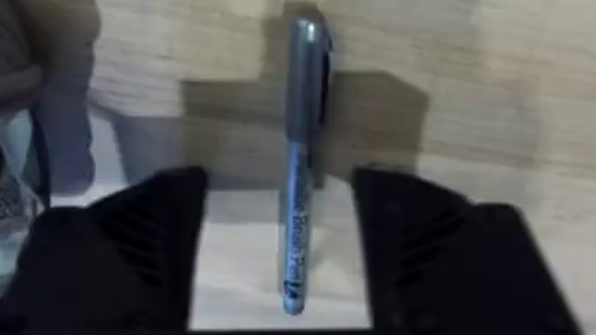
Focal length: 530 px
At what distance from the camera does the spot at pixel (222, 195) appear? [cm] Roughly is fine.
Approximately 21 cm.
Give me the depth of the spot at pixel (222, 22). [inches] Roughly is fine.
It's about 7 in away.
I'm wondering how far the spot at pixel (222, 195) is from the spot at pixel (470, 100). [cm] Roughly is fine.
Straight line: 10 cm.
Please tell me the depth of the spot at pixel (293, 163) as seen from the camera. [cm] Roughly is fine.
It's about 19 cm away.
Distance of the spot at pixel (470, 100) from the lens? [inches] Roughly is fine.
7 in, roughly.
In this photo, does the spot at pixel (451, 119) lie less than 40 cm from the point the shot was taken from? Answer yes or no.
yes
